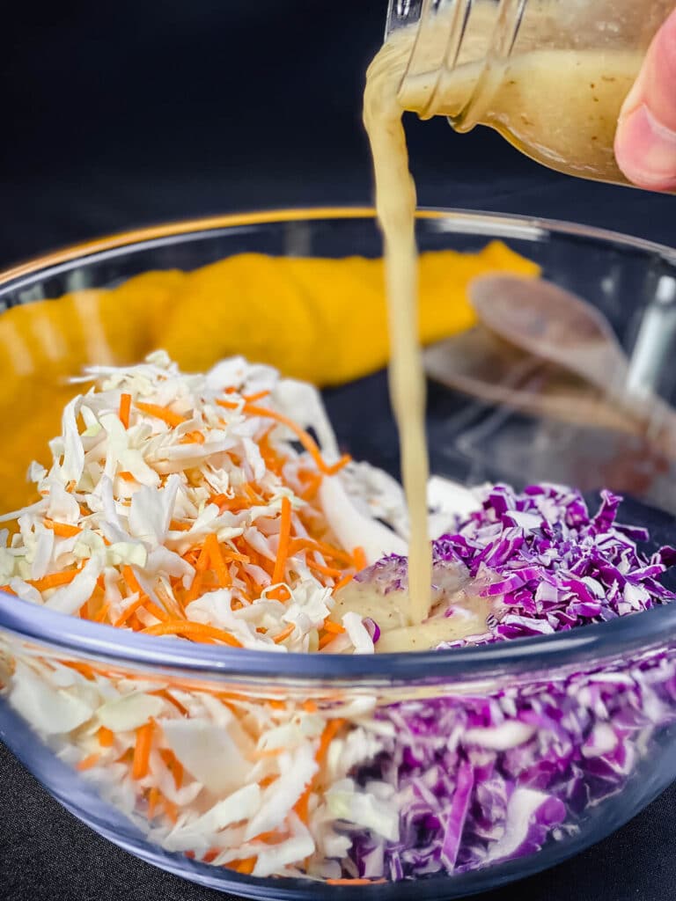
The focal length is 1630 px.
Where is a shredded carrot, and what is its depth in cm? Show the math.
Pixel: (299, 435)
Edges: (216, 401), (341, 467)
Span in pixels = √((341 - 216)² + (467 - 401)²) = 141 px
Actual span ≈ 4.3 cm
Depth = focal length · actual span / span in pixels = 1630 · 4.3 / 141 = 49.7 cm
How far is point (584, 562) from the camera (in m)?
0.434
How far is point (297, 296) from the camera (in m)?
0.591
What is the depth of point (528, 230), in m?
0.558
